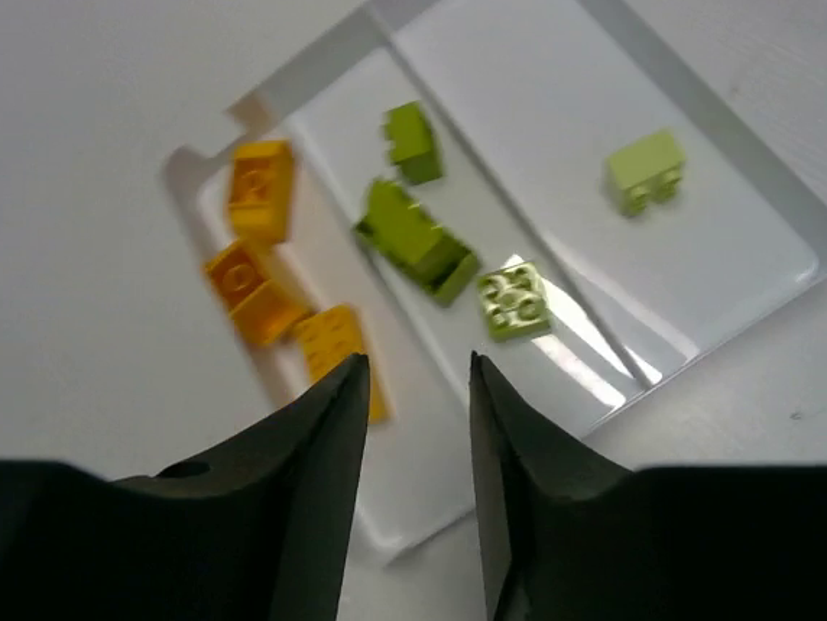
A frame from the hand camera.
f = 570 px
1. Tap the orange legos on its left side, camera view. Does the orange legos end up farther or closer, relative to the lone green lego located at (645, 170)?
closer
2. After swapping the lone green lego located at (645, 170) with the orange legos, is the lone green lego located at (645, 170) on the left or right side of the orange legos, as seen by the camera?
left
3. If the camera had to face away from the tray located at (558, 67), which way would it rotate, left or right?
left
